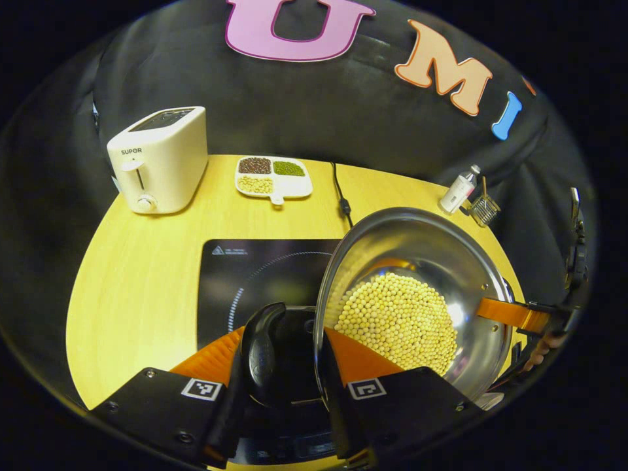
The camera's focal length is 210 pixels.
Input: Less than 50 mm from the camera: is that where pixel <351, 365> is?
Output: Nope.
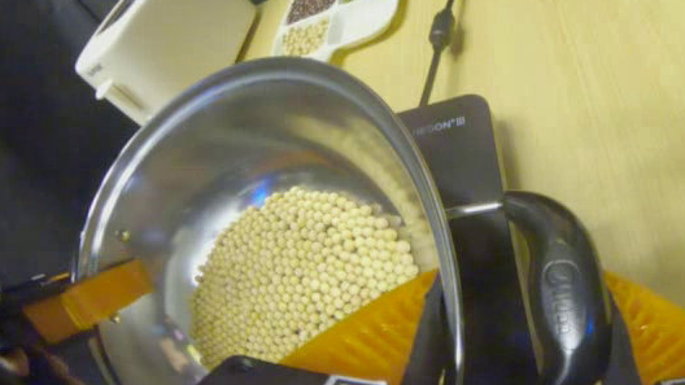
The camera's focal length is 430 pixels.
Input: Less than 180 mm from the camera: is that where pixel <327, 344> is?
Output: Yep.
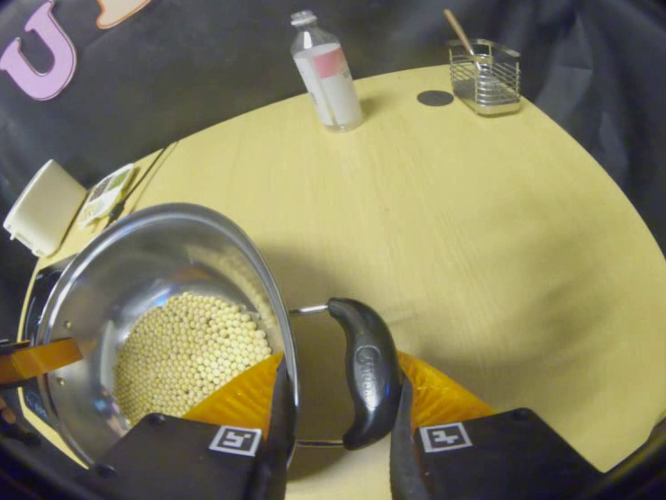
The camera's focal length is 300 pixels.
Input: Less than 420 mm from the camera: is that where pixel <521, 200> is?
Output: Yep.
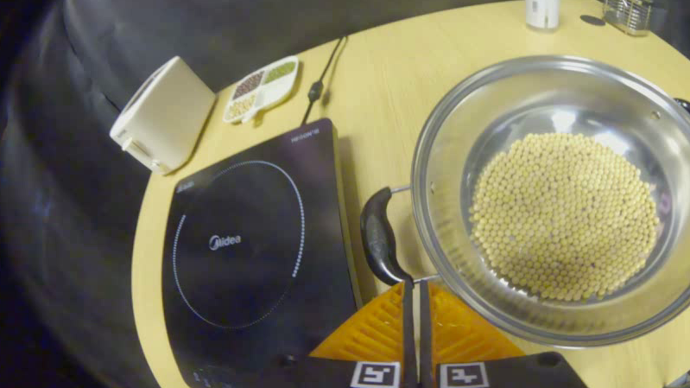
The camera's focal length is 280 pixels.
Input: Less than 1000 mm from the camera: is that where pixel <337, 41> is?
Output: Yep.
